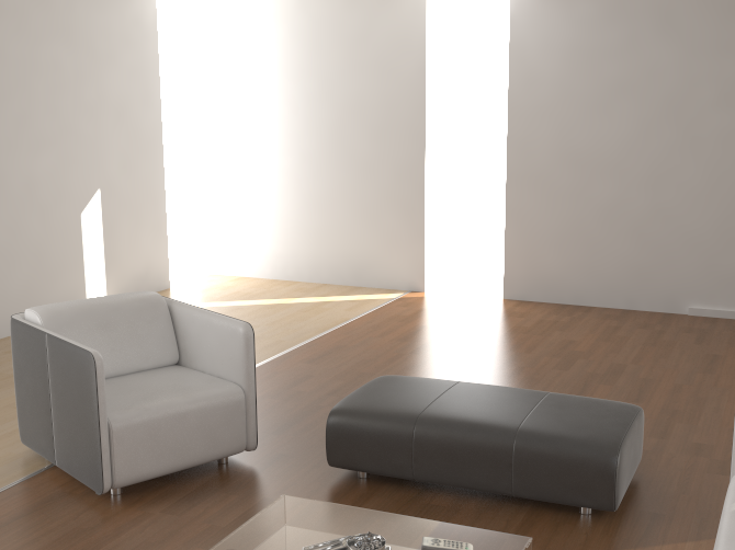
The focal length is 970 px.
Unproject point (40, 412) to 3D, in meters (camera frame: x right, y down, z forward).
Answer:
(-1.45, 0.61, 4.41)

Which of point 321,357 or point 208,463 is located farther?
point 321,357

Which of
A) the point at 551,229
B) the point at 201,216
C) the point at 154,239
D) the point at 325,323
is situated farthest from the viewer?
the point at 201,216

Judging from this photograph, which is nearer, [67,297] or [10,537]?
[10,537]

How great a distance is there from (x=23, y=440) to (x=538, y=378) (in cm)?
287

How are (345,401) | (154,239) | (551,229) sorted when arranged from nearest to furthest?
(345,401) → (551,229) → (154,239)

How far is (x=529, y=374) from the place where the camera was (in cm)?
587

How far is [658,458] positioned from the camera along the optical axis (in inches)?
177

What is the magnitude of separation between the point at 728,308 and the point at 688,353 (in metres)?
1.20

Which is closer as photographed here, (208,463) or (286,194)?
(208,463)

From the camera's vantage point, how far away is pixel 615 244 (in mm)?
7568

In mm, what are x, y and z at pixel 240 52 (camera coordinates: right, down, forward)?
(-1108, -1960, 8673)

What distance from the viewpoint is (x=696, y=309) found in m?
7.37

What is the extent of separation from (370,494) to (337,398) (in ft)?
4.43

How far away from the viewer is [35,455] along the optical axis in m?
4.64

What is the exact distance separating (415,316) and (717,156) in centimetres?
256

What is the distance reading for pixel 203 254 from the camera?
921cm

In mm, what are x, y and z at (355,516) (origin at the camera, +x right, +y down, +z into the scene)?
(-38, 802, 3215)

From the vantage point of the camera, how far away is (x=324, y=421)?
16.6 ft

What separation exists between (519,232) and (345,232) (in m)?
1.58

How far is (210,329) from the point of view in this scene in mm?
4583

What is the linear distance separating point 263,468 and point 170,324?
34.8 inches

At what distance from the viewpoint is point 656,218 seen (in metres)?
7.40
